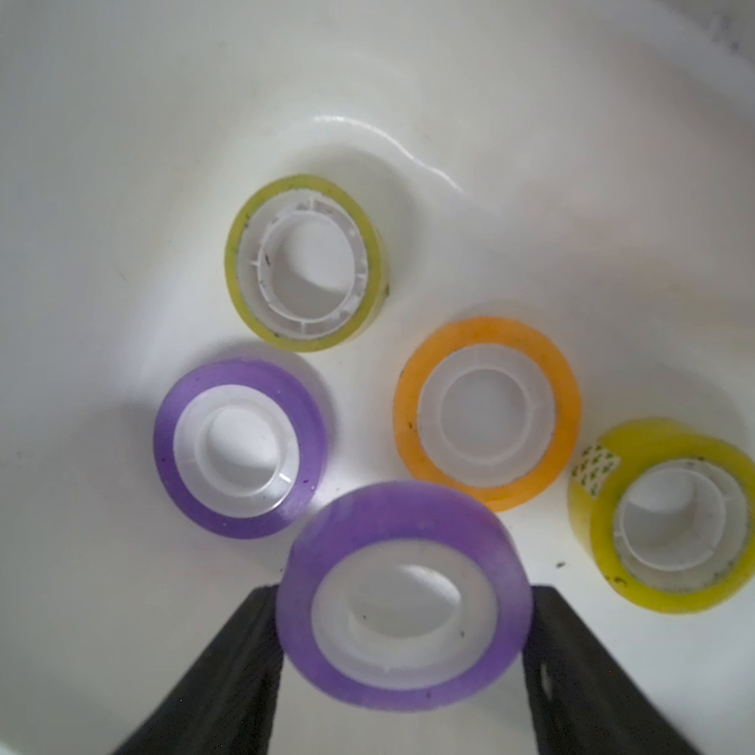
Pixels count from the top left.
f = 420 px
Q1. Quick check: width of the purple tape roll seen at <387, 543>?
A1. For the purple tape roll seen at <387, 543>, the width is 4.9 cm.

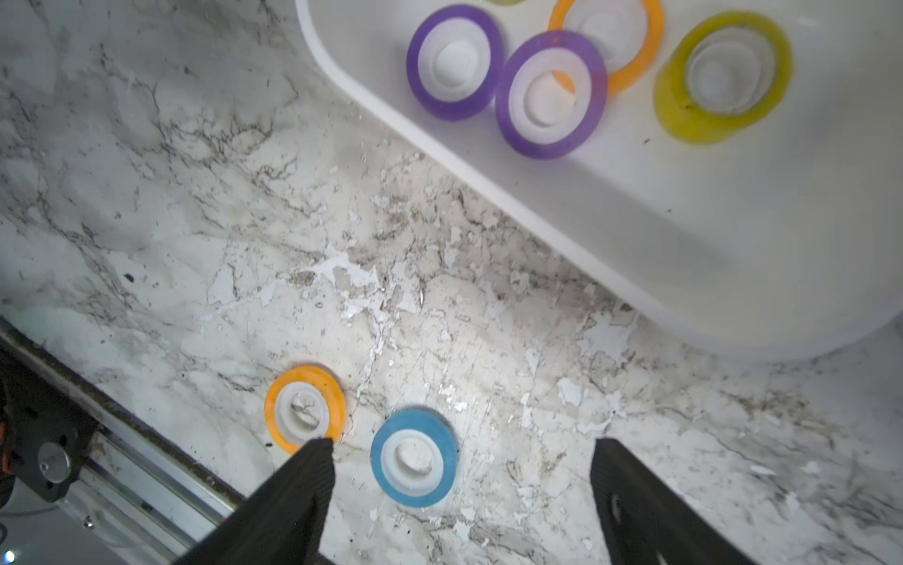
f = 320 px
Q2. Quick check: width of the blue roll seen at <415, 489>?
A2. For the blue roll seen at <415, 489>, the width is 5.4 cm.

